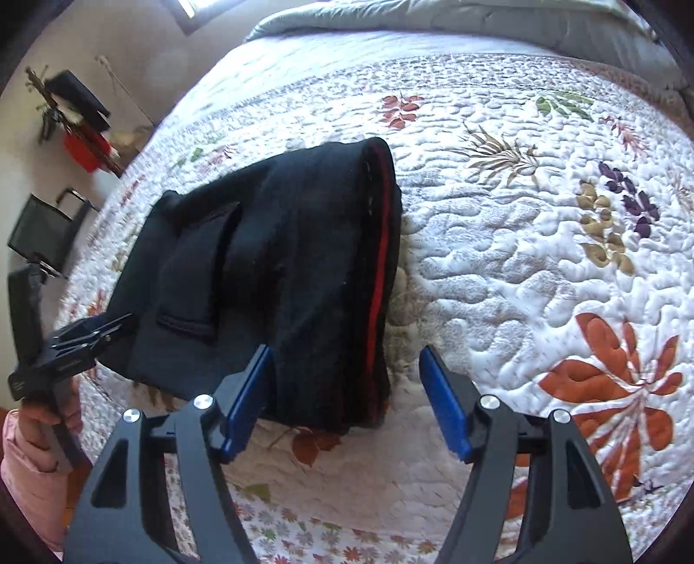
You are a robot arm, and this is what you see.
Q1. Depth of pixel (257,325) from the viewer (centimeters)? Answer in JSON.
A1. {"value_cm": 14.3}

Q2. Checking: how far is the pants at (278,269) from my camera right now (centimeters)? Answer in JSON.
A2. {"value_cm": 13.2}

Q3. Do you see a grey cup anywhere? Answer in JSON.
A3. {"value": false}

